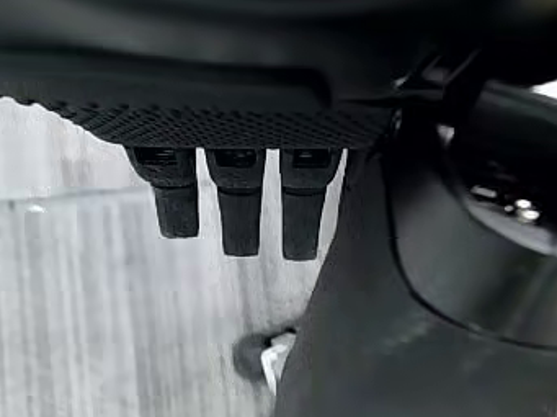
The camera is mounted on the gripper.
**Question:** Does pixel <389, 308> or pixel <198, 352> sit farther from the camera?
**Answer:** pixel <198, 352>

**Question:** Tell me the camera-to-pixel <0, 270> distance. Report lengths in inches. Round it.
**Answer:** 22 inches

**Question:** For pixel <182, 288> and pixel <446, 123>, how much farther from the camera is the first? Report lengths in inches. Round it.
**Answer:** 20 inches

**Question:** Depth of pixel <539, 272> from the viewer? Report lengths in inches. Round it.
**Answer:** 2 inches

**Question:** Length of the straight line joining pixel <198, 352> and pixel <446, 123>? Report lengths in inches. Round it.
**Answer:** 21 inches

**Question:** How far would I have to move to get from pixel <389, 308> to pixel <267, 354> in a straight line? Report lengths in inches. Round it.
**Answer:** 20 inches

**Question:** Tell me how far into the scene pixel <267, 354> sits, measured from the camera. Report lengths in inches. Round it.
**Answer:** 22 inches

